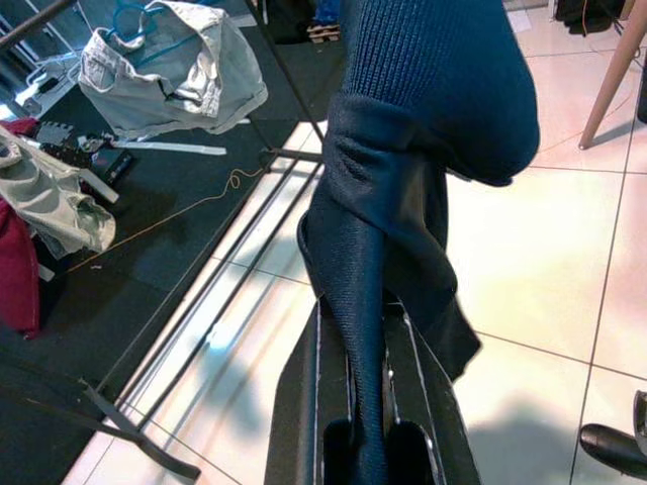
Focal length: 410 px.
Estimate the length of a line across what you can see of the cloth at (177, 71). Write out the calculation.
Real size ≈ 34.9 cm
Edges: (99, 111), (243, 39)
Size in the image = sqrt((243 - 99)^2 + (111 - 39)^2) = 161 px
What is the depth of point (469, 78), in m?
0.10
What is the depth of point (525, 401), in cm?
82.7
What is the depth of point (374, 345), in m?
0.08
